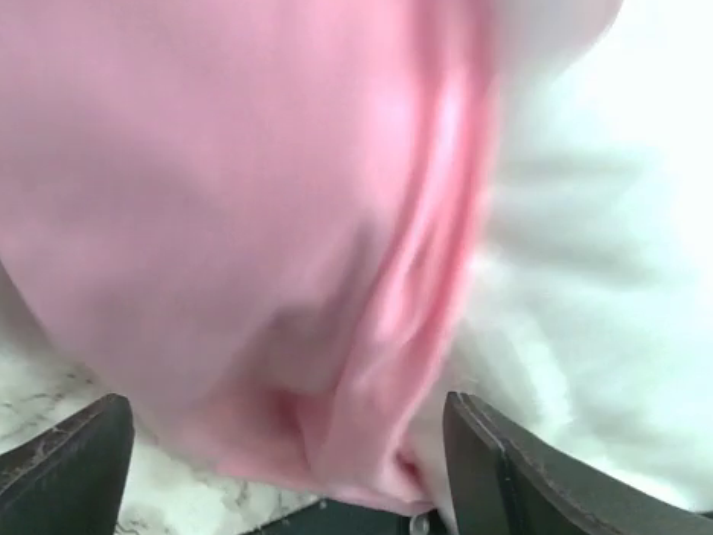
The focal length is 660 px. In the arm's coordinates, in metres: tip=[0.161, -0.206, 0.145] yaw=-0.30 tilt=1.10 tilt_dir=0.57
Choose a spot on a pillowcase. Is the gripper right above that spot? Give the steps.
Pillowcase: pixel (204, 180)
Where the gripper would land: (101, 370)
Offset right in the image ~ -0.002 m
Offset up in the image ~ 0.052 m
Image right, in the arm's axes = (cos(yaw), sin(yaw)) = (cos(-0.30), sin(-0.30)) = (0.955, -0.296)
Image up, in the arm's axes = (-sin(yaw), cos(yaw)) = (0.296, 0.955)
Move = offset right * image right + offset up * image up = -0.002 * (0.955, -0.296) + 0.052 * (0.296, 0.955) = (0.013, 0.050) m
New position = tip + move = (0.161, -0.206) + (0.013, 0.050) = (0.174, -0.156) m
Length of the move = sqrt(0.013**2 + 0.050**2) = 0.052 m
Lined up (within 0.02 m)? 0.052 >= 0.02, so no
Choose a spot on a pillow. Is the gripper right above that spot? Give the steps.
Pillow: pixel (707, 256)
Where the gripper would land: (101, 370)
Offset right in the image ~ 0.089 m
Offset up in the image ~ 0.034 m
Image right, in the arm's axes = (cos(yaw), sin(yaw)) = (cos(-0.30), sin(-0.30)) = (0.955, -0.296)
Image up, in the arm's axes = (-sin(yaw), cos(yaw)) = (0.296, 0.955)
Move = offset right * image right + offset up * image up = 0.089 * (0.955, -0.296) + 0.034 * (0.296, 0.955) = (0.095, 0.006) m
New position = tip + move = (0.161, -0.206) + (0.095, 0.006) = (0.256, -0.200) m
Length of the move = sqrt(0.095**2 + 0.006**2) = 0.095 m
Lined up (within 0.02 m)? 0.095 >= 0.02, so no
